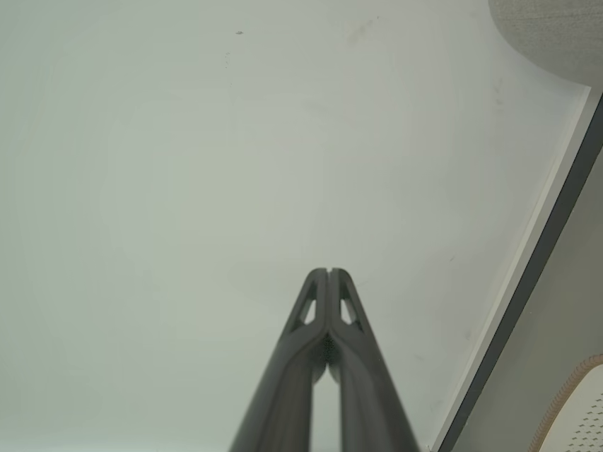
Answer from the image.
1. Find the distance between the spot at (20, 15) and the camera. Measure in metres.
0.487 m
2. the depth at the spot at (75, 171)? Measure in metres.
0.584 m
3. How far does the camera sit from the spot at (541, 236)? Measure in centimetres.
60.5 cm
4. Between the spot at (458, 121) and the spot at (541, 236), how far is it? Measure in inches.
11.2 in
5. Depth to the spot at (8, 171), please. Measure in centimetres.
58.4 cm
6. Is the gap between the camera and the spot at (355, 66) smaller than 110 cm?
yep
